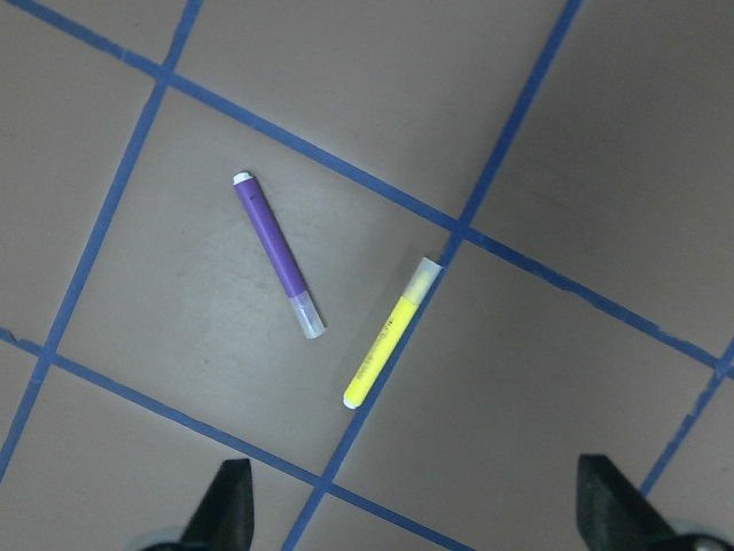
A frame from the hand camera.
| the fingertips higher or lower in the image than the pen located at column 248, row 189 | lower |
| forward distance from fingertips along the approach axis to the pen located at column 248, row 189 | 23 centimetres |
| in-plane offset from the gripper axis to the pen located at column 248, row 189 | 10 centimetres left, then 10 centimetres up |
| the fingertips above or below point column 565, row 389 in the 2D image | below |
